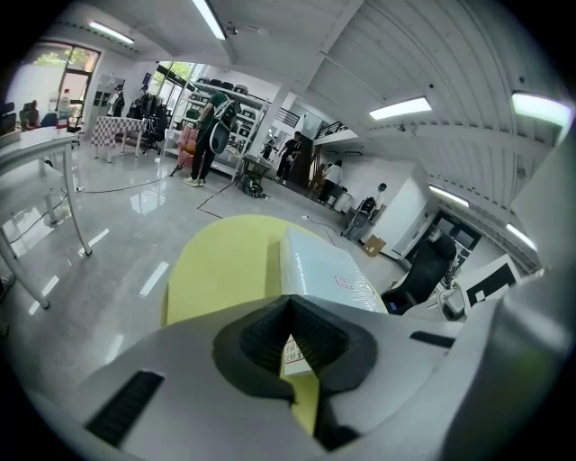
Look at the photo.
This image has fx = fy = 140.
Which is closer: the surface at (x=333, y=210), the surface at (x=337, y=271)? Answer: the surface at (x=337, y=271)
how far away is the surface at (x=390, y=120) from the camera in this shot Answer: around 1.94 meters
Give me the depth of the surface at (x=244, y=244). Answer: around 0.31 meters
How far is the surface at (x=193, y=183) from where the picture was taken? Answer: around 1.91 meters
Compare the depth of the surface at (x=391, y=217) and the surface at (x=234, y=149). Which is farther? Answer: the surface at (x=391, y=217)
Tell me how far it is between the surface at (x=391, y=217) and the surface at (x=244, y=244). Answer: around 4.20 meters
